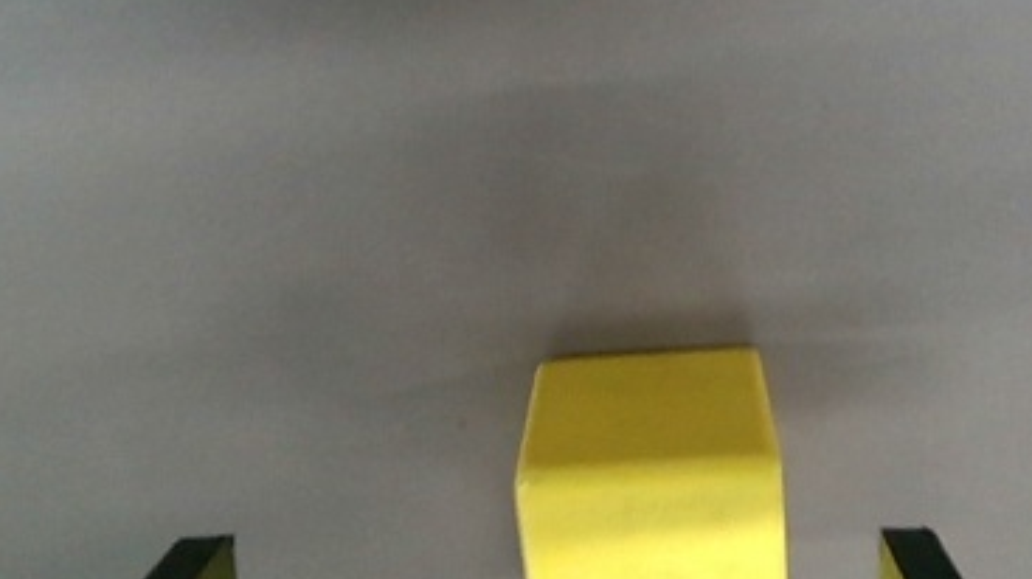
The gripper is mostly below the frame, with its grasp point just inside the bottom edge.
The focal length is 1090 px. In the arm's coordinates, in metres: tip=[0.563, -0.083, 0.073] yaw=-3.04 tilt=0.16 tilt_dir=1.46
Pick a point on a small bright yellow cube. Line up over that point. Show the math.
Small bright yellow cube: at (653, 515)
Spot straight below the gripper: (589, 331)
Gap right in the image ≈ 0.014 m
Gap up in the image ≈ -0.017 m
Image right, in the arm's axes = (cos(yaw), sin(yaw)) = (cos(-3.04), sin(-3.04)) = (-0.995, -0.101)
Image up, in the arm's axes = (-sin(yaw), cos(yaw)) = (0.101, -0.995)
Move = gap right · image right + gap up · image up = 0.014 · (-0.995, -0.101) + (-0.017) · (0.101, -0.995) = (-0.016, 0.016) m
Target = tip + move = (0.563, -0.083) + (-0.016, 0.016) = (0.547, -0.067) m
Distance to move = √((-0.016)² + 0.016²) = 0.023 m
Lined up before the move (within 0.02 m)? 0.023 ≥ 0.02, so no
